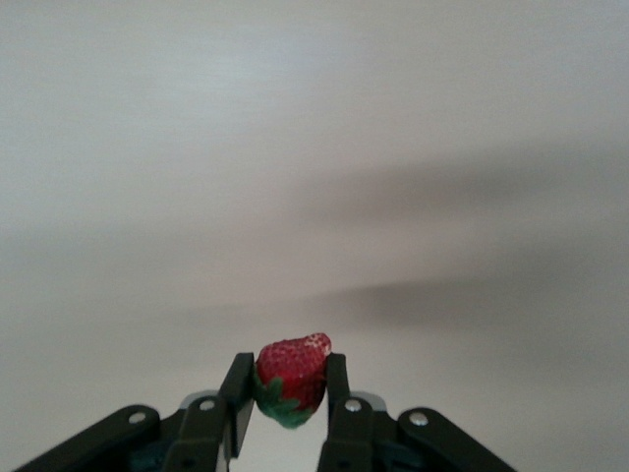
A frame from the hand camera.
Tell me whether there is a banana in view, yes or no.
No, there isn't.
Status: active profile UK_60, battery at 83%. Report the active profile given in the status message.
UK_60
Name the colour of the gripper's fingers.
The gripper's fingers are black.
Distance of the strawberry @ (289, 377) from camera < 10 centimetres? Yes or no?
no
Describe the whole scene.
A black two-fingered gripper holds a red strawberry between its tips, with the green leaves pointing downward. Behind it is a plain, pale grey surface with some soft, blurry shadows.
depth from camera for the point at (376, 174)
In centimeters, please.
about 23.4 centimetres
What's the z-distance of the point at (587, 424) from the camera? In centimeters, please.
about 26.7 centimetres
